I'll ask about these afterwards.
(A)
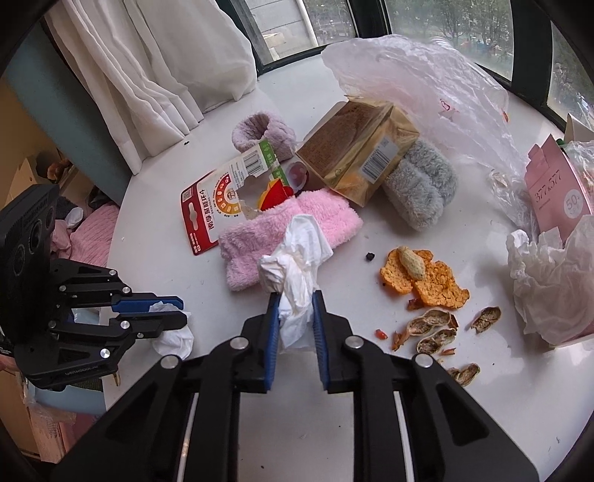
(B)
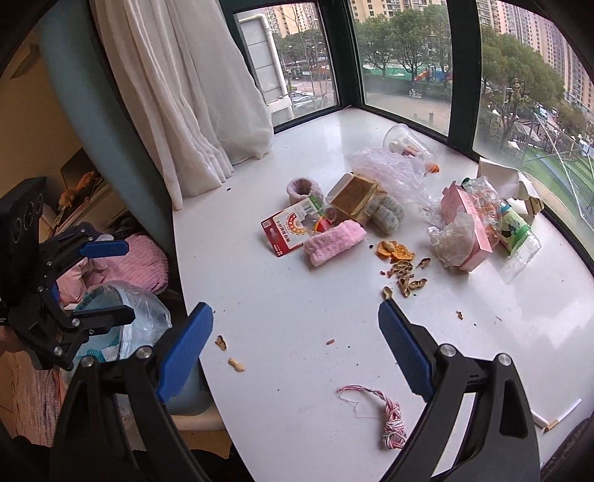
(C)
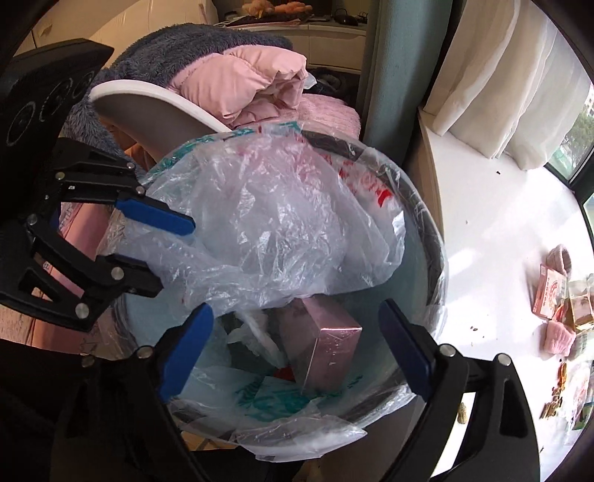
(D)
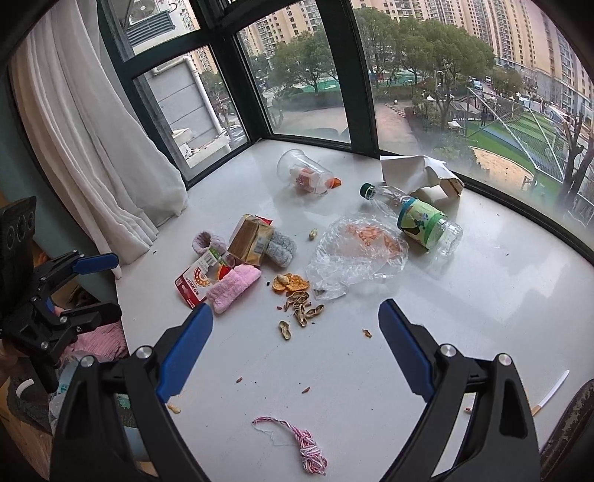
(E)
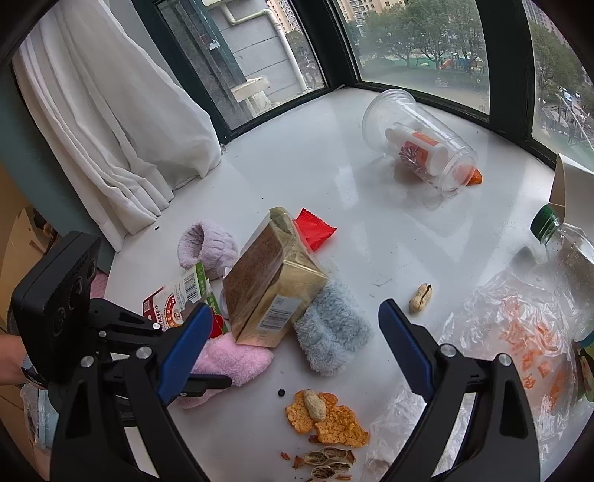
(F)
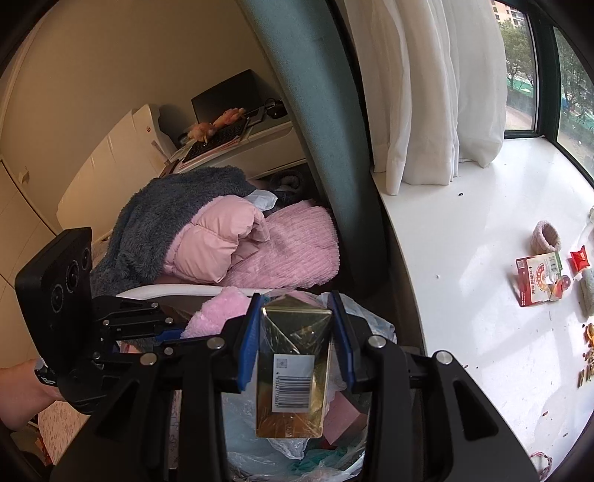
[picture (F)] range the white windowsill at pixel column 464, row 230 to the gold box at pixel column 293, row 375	41.7 cm
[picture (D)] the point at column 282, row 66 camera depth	56.2 cm
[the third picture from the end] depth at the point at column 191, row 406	27.3 cm
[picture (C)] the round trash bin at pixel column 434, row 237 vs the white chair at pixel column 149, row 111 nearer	the round trash bin
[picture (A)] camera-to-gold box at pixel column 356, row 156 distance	14.1 cm
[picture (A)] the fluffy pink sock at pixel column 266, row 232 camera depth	14.2 cm
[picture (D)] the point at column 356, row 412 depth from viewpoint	22.6 cm
